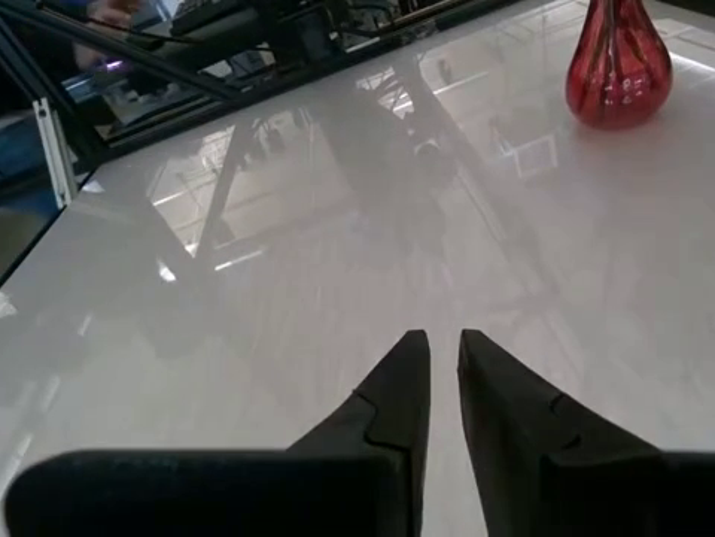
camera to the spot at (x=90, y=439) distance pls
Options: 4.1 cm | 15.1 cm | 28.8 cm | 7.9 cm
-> 28.8 cm
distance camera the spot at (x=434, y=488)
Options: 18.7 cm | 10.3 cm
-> 18.7 cm
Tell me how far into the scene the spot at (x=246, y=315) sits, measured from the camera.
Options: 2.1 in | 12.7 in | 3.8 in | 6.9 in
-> 12.7 in
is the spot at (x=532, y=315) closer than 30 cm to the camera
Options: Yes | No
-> Yes
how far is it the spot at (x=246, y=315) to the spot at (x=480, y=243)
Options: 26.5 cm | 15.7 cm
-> 15.7 cm
